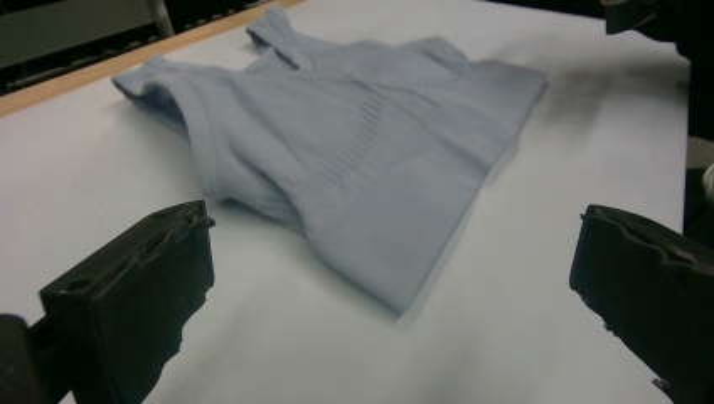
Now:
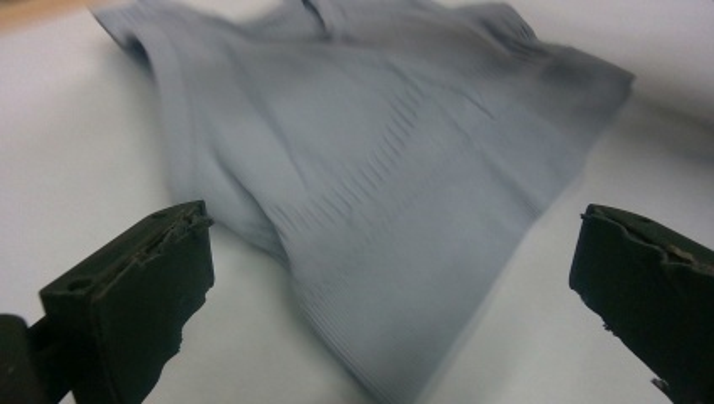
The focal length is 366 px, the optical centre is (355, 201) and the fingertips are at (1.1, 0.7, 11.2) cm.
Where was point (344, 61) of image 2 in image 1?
[318, 81]
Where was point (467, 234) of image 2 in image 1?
[434, 187]
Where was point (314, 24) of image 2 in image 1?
[288, 69]
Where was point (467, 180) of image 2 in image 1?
[427, 152]
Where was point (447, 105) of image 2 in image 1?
[402, 102]
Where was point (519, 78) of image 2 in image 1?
[457, 82]
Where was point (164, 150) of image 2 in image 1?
[183, 167]
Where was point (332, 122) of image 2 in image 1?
[316, 123]
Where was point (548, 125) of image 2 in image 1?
[485, 110]
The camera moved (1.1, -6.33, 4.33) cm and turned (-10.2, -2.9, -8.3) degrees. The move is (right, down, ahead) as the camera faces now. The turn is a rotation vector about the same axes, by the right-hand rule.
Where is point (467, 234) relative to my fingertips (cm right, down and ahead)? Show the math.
In image 1: (434, 187)
Lens distortion: small
Without the rotation = (434, 187) rotated by (10.2, 2.9, 8.3) degrees = (461, 134)
Shift in y = 134 - 234 = -100 px
Pixels from centre = 134 - 201 = -67 px
Depth = (focal length * move down - pixels from centre * move ahead) / shift = (366 * (-6.33) - (-67) * 4.33) / (-100) = (-2316.78 - (-290.11)) / (-100) = -2026.67 / (-100) = 20.3 cm
Right of the camera = (x - centre x) * depth / focal length = (467 - 355) * 20.3 / 366 = 6.2 cm
Down from the camera = (y - centre y) * depth / focal length = (234 - 201) * 20.3 / 366 = 1.8 cm
Offset = (right, down, depth) - fingertips = (6.2, 1.8, 20.3) - (1.1, 0.7, 11.2) = (5.1, 1.1, 9.1) cm
Is that point where the fingertips would close? no
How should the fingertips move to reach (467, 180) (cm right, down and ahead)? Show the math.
In image 1: (427, 152)
Lens distortion: small
Without the rotation = (427, 152) rotated by (10.2, 2.9, 8.3) degrees = (461, 96)
Shift in y = 96 - 180 = -84 px
Pixels from centre = 96 - 201 = -105 px
Depth = (focal length * move down - pixels from centre * move ahead) / shift = (366 * (-6.33) - (-105) * 4.33) / (-84) = (-2316.78 - (-454.65)) / (-84) = -1862.13 / (-84) = 22.2 cm
Right of the camera = (x - centre x) * depth / focal length = (467 - 355) * 22.2 / 366 = 6.8 cm
Down from the camera = (y - centre y) * depth / focal length = (180 - 201) * 22.2 / 366 = -1.3 cm
Offset = (right, down, depth) - fingertips = (6.8, -1.3, 22.2) - (1.1, 0.7, 11.2) = (5.7, -2.0, 11.0) cm
Is that point where the fingertips would close? no
